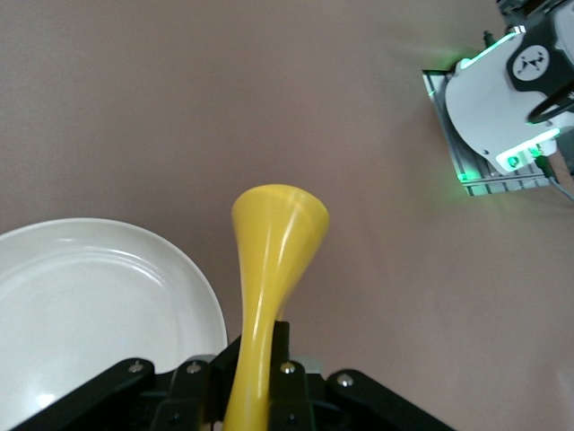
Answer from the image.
<question>Give an estimate of the distance between the point at x=253, y=224 and the point at x=504, y=317. Measure in cm.</question>
<answer>40.2 cm</answer>
<question>Let me check the distance from the point at x=193, y=205 to the point at x=193, y=145. Measure in cm.</question>
<answer>6.0 cm</answer>
<question>Which is farther away in this picture, the point at x=37, y=244 or the point at x=421, y=312?</question>
<answer>The point at x=421, y=312</answer>
<question>Which is the closer of the two, the point at x=253, y=224 or the point at x=193, y=205?</question>
<answer>The point at x=253, y=224</answer>
<question>Please estimate how far the point at x=421, y=312 lies from the point at x=457, y=101. Measure in cm.</question>
<answer>28.9 cm</answer>
<question>What is the distance between the camera and the point at x=193, y=145, in cm?</question>
<answer>33.1 cm</answer>
<question>Estimate the camera's range to the point at x=504, y=317. Measure in cm.</question>
<answer>41.8 cm</answer>
